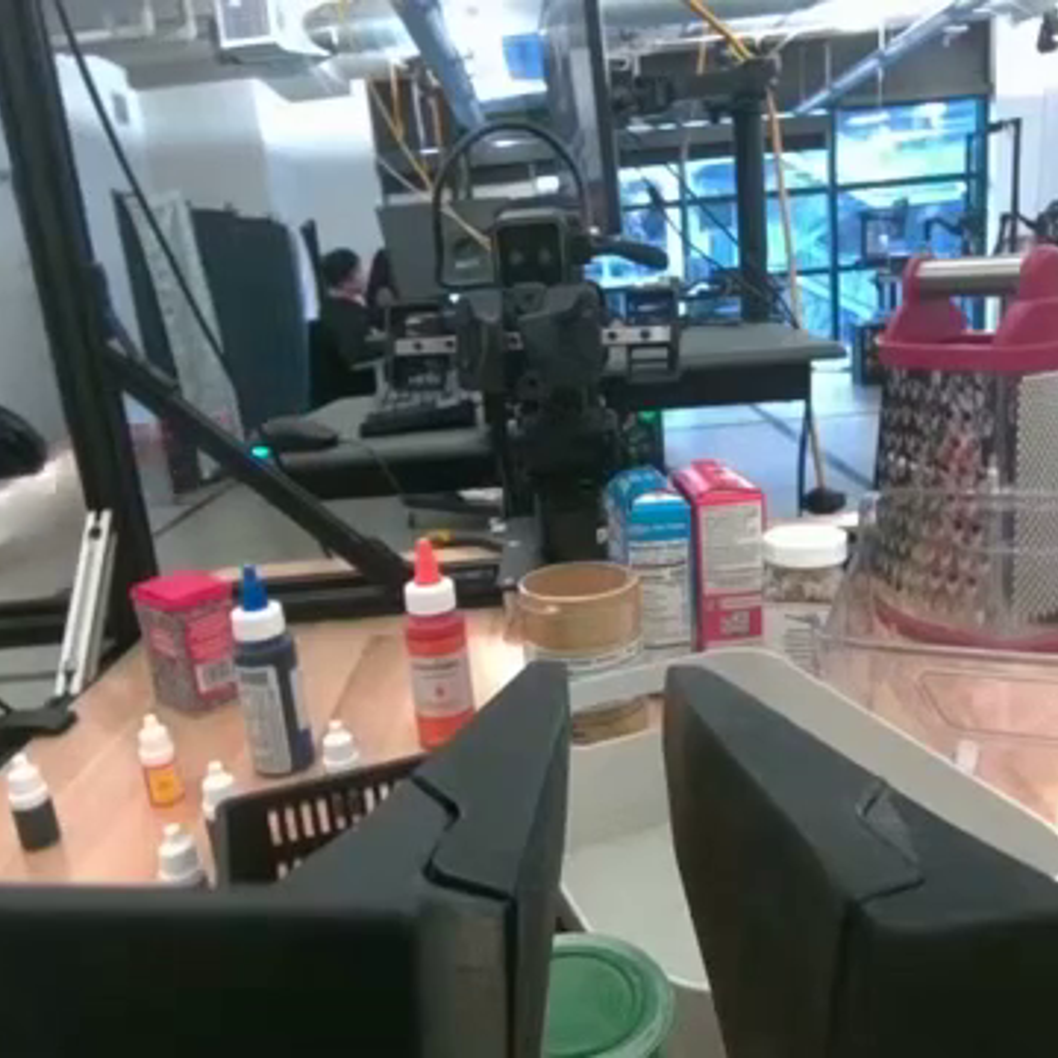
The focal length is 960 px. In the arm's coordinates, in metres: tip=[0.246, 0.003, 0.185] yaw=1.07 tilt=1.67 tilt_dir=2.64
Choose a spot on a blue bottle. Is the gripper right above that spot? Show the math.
Blue bottle: at (265, 648)
Where the gripper would land: below the picture
Offset right in the picture ≈ -0.173 m
Offset up in the picture ≈ 0.376 m
Picture right, in the arm's axes = (cos(yaw), sin(yaw)) = (cos(1.07), sin(1.07)) = (0.480, 0.877)
Picture up, in the arm's axes = (-sin(yaw), cos(yaw)) = (-0.877, 0.480)
Move = offset right * picture right + offset up * picture up = -0.173 * (0.480, 0.877) + 0.376 * (-0.877, 0.480) = (-0.413, 0.029) m
New position = tip + move = (0.246, 0.003) + (-0.413, 0.029) = (-0.167, 0.032) m
Distance to move = sqrt((-0.413)^2 + 0.029^2) = 0.414 m
Lined up (within 0.02 m)? 0.414 >= 0.02, so no
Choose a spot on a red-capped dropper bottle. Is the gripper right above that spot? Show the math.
Red-capped dropper bottle: at (436, 621)
Where the gripper would land: below the picture
Offset right in the picture ≈ -0.082 m
Offset up in the picture ≈ 0.392 m
Picture right, in the arm's axes = (cos(yaw), sin(yaw)) = (cos(1.07), sin(1.07)) = (0.480, 0.877)
Picture up, in the arm's axes = (-sin(yaw), cos(yaw)) = (-0.877, 0.480)
Move = offset right * picture right + offset up * picture up = -0.082 * (0.480, 0.877) + 0.392 * (-0.877, 0.480) = (-0.383, 0.116) m
New position = tip + move = (0.246, 0.003) + (-0.383, 0.116) = (-0.137, 0.119) m
Distance to move = sqrt((-0.383)^2 + 0.116^2) = 0.400 m
Lined up (within 0.02 m)? 0.400 >= 0.02, so no
